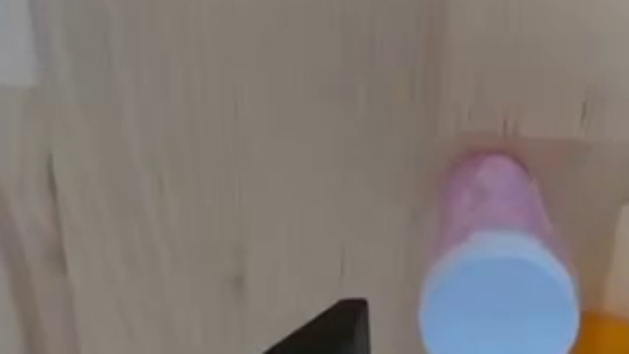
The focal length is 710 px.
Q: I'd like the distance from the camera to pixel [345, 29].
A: 6.4 inches
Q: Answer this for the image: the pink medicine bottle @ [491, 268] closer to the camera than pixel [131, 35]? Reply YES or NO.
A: YES
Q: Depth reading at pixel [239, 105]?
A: 6.8 inches
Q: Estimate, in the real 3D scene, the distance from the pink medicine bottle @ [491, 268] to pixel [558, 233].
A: 2.7 inches
